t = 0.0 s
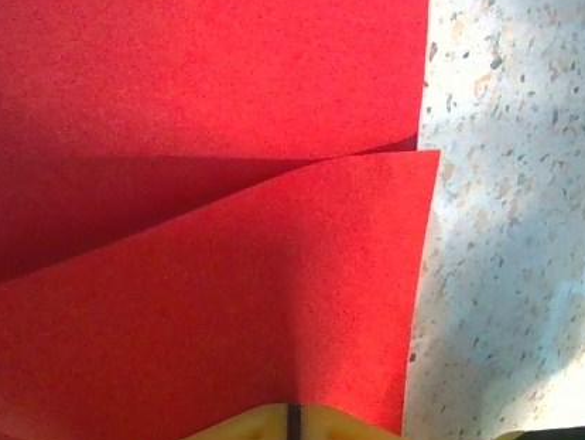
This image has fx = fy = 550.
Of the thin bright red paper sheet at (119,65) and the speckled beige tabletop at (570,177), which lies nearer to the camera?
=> The thin bright red paper sheet
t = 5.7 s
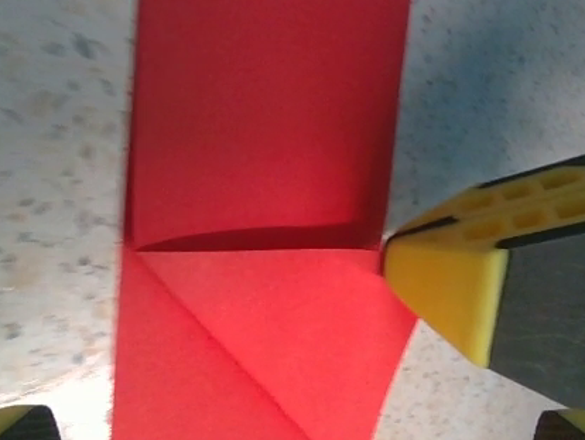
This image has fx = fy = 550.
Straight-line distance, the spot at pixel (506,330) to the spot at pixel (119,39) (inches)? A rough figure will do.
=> 5 inches
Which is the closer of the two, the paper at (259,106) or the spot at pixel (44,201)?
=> The spot at pixel (44,201)
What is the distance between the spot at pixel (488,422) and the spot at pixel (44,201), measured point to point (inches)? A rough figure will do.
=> 10 inches
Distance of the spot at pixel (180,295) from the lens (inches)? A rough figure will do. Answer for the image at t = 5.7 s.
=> 6 inches
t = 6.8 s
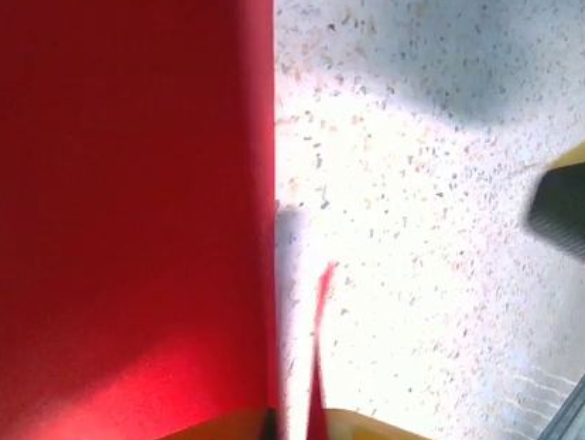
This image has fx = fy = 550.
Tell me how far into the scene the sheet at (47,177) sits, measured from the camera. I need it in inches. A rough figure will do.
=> 3 inches
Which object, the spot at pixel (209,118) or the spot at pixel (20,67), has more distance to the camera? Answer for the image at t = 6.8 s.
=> The spot at pixel (209,118)
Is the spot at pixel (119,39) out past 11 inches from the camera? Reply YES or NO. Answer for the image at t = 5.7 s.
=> NO
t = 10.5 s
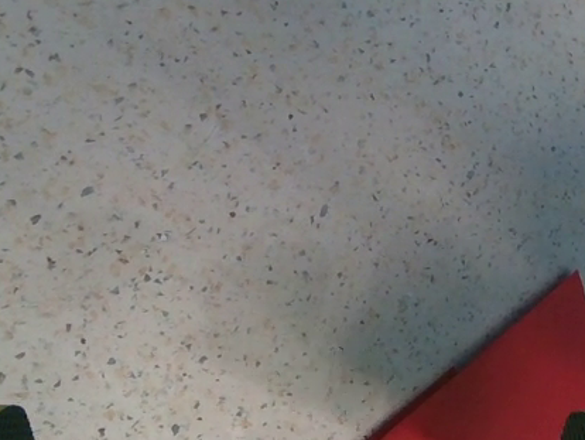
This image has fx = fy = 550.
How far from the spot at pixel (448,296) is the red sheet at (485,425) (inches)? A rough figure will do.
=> 3 inches
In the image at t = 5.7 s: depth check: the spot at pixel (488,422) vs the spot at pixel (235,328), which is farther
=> The spot at pixel (488,422)
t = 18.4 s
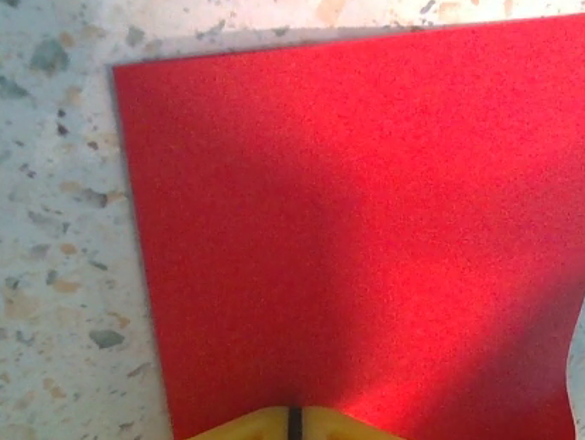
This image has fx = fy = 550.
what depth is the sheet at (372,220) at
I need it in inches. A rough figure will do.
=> 3 inches
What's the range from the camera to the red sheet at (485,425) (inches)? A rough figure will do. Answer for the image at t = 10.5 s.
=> 12 inches
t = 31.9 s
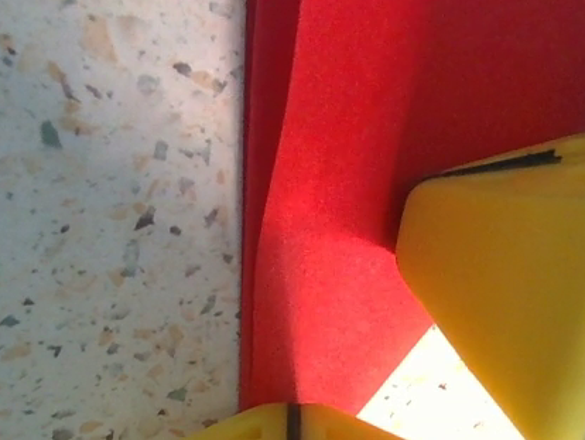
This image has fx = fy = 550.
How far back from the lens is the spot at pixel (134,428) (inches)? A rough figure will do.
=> 3 inches
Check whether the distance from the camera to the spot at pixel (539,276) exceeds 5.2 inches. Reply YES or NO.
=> NO
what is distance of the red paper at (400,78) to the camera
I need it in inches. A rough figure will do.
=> 3 inches
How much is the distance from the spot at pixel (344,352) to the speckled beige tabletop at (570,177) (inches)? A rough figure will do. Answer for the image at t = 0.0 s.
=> 3 inches
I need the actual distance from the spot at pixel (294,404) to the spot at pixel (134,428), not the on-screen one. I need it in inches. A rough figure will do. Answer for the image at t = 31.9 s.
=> 1 inch
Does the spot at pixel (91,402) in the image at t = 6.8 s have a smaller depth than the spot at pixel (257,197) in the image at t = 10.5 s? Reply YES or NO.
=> YES
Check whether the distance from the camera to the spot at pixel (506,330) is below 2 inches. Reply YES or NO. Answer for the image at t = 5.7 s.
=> NO
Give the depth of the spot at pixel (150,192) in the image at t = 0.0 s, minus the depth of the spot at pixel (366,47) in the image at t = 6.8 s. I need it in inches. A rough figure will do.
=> -3 inches
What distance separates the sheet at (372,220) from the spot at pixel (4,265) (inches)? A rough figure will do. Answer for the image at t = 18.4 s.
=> 2 inches
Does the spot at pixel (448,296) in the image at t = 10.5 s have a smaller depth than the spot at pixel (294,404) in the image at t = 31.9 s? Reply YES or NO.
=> NO
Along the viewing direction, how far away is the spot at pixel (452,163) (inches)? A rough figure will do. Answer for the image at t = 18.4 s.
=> 4 inches
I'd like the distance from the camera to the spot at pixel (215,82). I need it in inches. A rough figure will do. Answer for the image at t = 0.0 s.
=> 3 inches
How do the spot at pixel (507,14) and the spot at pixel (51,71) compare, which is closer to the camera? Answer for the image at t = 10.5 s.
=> The spot at pixel (51,71)
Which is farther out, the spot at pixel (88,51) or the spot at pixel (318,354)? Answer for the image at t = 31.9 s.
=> The spot at pixel (318,354)
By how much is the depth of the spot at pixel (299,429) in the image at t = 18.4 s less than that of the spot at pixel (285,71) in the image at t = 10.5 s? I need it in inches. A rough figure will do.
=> 5 inches
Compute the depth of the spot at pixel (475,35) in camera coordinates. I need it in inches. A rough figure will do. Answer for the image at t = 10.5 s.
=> 10 inches
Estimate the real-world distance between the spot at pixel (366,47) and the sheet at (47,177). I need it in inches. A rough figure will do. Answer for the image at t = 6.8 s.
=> 3 inches
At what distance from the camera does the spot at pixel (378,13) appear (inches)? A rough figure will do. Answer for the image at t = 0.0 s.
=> 3 inches
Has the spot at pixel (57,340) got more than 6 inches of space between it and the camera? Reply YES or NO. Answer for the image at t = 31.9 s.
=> NO
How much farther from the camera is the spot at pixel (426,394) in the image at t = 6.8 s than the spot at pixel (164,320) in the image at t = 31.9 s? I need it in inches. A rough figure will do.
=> 6 inches
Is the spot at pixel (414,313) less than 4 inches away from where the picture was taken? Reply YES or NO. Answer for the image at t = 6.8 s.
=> NO
